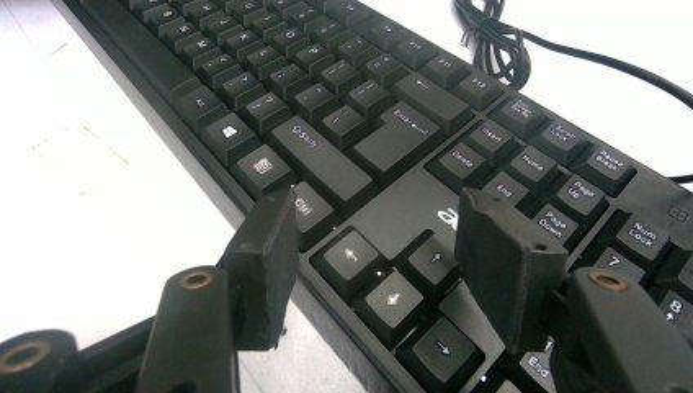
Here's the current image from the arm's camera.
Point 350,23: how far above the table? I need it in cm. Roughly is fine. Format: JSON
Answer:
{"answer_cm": 2}
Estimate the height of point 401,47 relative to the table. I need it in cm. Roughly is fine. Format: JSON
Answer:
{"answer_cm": 2}
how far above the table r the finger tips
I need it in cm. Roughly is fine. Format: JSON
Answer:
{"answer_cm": 3}
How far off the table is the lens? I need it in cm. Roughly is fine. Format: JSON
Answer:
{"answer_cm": 12}
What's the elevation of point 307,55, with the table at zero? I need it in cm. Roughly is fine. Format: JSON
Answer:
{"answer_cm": 2}
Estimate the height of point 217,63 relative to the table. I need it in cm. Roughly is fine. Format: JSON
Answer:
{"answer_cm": 2}
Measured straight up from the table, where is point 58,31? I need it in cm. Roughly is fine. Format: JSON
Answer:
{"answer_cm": 0}
